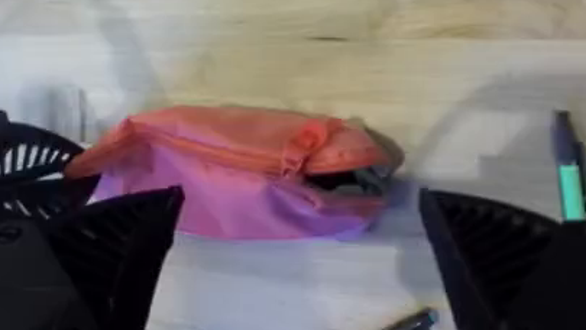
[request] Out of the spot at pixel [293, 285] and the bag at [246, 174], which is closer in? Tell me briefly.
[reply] The bag at [246, 174].
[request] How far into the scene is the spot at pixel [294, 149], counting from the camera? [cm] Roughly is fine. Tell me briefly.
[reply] Depth: 30 centimetres.
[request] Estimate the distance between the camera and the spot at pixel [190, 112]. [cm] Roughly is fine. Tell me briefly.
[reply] About 33 centimetres.
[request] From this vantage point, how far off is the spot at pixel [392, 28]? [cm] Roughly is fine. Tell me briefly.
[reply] Depth: 36 centimetres.
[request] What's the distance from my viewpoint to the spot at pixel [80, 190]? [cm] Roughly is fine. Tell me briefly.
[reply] Roughly 35 centimetres.
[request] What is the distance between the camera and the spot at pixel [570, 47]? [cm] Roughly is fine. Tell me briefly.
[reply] The spot at pixel [570, 47] sits about 33 centimetres away.
